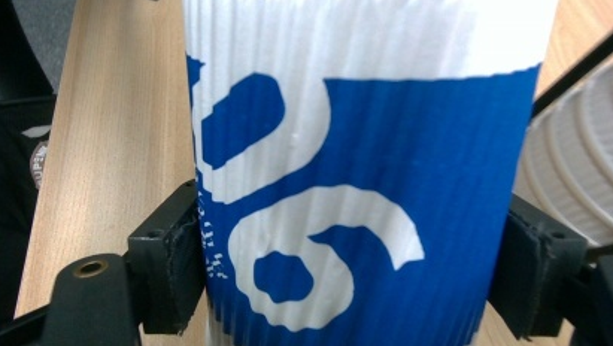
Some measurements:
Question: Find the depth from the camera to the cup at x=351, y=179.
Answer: 5.0 cm.

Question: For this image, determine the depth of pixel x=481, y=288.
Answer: 6.2 cm.

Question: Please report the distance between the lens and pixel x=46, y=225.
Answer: 15.4 cm.

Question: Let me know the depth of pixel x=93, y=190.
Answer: 16.4 cm.

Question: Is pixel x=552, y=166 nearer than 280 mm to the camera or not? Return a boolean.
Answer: True

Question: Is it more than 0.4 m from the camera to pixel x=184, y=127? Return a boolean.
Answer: False

